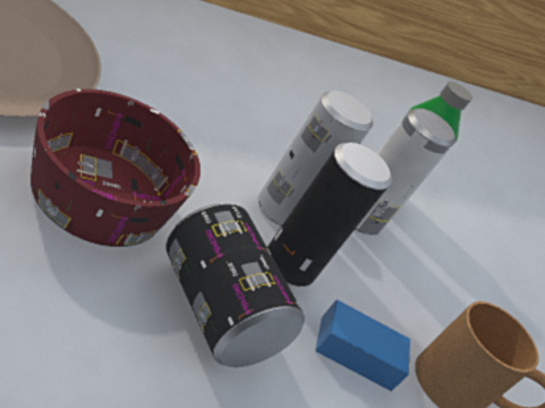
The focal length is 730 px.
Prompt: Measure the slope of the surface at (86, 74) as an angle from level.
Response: 25 deg

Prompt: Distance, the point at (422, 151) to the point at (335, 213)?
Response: 5.8 inches

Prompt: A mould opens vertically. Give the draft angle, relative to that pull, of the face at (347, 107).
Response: 90 deg

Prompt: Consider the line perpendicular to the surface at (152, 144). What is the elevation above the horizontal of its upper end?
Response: 10 deg

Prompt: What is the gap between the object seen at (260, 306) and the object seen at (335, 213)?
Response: 1.5 inches

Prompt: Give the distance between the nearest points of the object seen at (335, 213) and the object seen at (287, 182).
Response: 1.0 inches

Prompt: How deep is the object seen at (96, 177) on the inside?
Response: 2.2 inches

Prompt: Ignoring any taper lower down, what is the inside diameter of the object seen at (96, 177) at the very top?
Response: 5.1 inches

